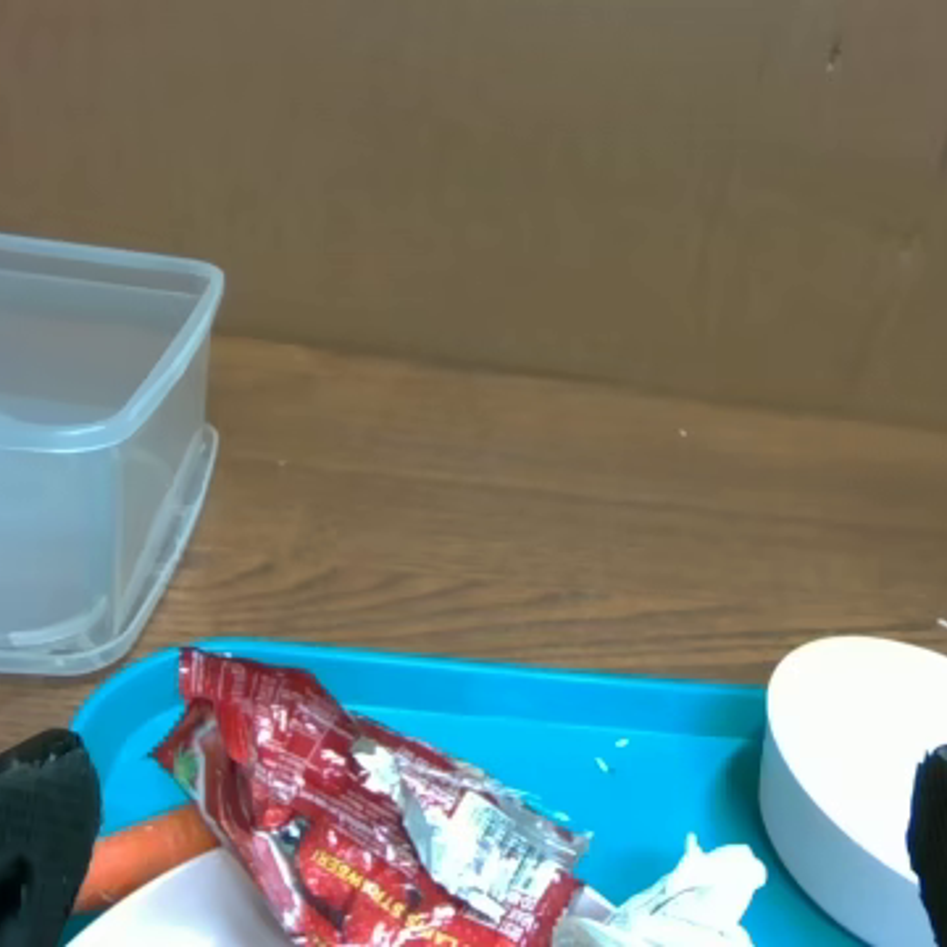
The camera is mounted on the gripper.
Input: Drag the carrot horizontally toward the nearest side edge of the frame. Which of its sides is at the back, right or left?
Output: Right.
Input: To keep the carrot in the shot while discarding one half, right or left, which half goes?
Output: Right.
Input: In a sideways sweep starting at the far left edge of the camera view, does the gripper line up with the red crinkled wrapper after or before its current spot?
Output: Before.
